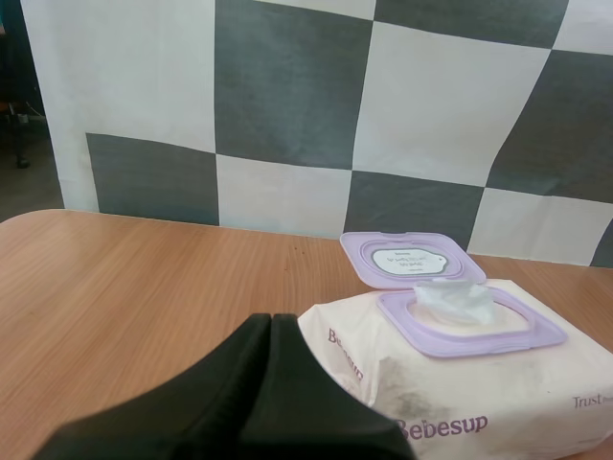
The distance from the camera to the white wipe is 22.3 cm.
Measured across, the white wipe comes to 2.5 cm.
